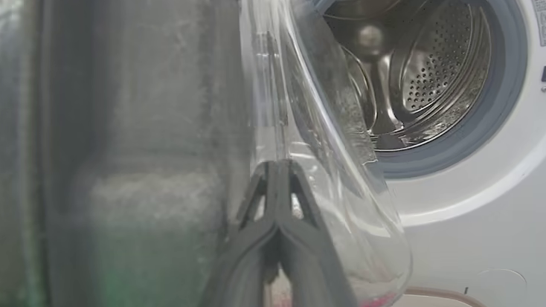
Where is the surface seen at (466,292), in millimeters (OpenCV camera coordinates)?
(352, 255, 644)

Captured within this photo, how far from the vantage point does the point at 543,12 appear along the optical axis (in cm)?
45.0

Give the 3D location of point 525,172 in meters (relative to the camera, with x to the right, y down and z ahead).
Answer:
(0.388, 0.030, 0.531)

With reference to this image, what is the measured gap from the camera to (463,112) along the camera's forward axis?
549 mm

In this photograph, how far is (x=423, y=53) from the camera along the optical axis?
0.811m

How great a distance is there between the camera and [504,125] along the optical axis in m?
0.523

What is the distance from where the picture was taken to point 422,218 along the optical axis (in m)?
0.594

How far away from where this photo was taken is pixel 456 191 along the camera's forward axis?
1.889 ft

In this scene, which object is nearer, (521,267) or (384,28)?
(521,267)

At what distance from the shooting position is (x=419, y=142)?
57.7 cm

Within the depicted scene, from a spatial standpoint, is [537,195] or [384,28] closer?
[537,195]

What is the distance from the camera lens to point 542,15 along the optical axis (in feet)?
1.481

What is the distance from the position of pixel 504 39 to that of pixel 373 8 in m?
0.385

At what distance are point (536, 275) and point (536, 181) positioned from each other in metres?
0.197

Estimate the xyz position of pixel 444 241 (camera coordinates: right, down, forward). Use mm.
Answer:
(290, 149, 600)

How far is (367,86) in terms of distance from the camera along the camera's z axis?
886 mm

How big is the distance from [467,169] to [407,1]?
1.381 ft

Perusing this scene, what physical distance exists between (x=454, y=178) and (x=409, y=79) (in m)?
0.358

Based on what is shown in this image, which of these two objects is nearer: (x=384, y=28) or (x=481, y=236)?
(x=481, y=236)

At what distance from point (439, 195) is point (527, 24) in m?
0.282

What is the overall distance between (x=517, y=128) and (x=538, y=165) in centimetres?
6.4
